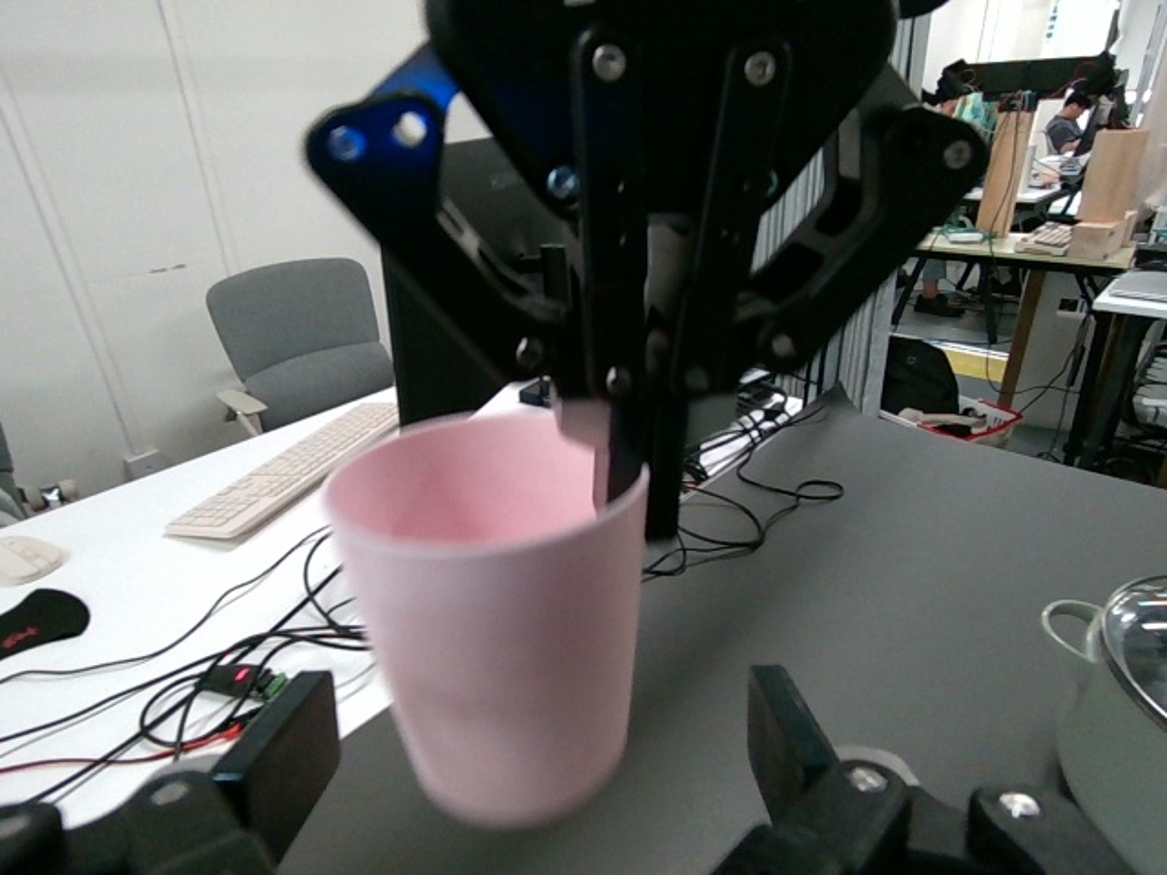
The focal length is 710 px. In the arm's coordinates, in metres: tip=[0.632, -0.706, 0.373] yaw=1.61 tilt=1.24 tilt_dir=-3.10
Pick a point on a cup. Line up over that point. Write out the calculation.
Cup: pixel (496, 622)
Going straight down, the gripper lands: below the picture
Error right in the picture ≈ -0.010 m
Error up in the picture ≈ 0.005 m
Picture right, in the arm's axes = (cos(yaw), sin(yaw)) = (cos(1.61), sin(1.61)) = (-0.039, 0.999)
Picture up, in the arm's axes = (-sin(yaw), cos(yaw)) = (-0.999, -0.039)
Move = error right × picture right + error up × picture up = -0.010 × (-0.039, 0.999) + 0.005 × (-0.999, -0.039) = (-0.005, -0.010) m
Goal = tip + move = (0.632, -0.706) + (-0.005, -0.010) = (0.627, -0.716) m
Length of the move = √((-0.005)² + (-0.010)²) = 0.011 m
Lined up to begin with (within 0.02 m)? 0.011 < 0.02, so yes
